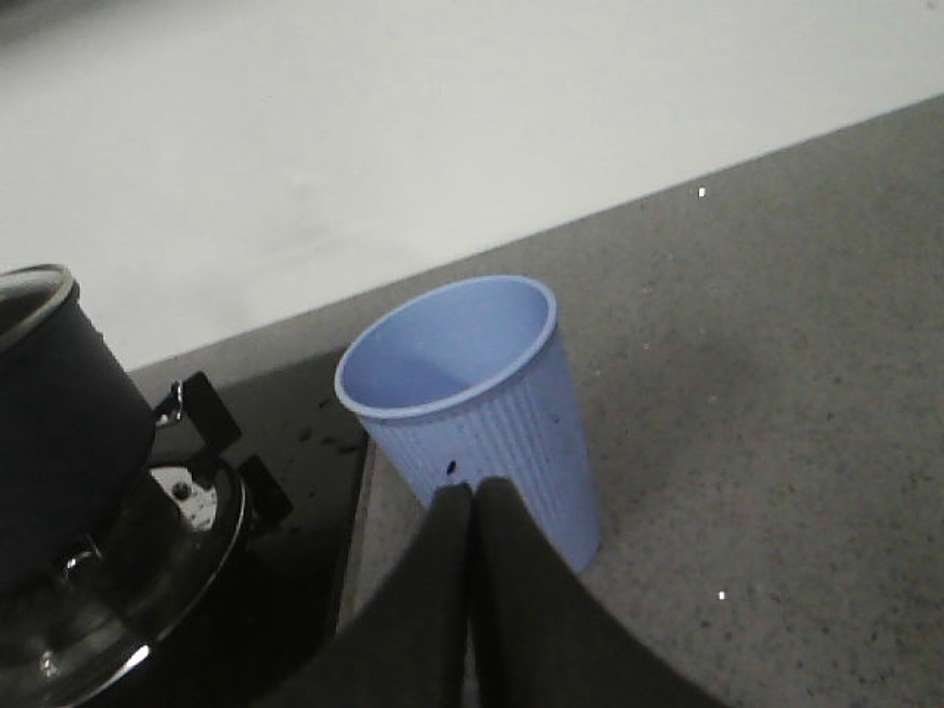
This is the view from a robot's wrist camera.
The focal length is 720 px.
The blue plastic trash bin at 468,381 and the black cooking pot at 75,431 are 16.3 centimetres apart.
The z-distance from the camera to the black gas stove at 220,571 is 34.8 centimetres.
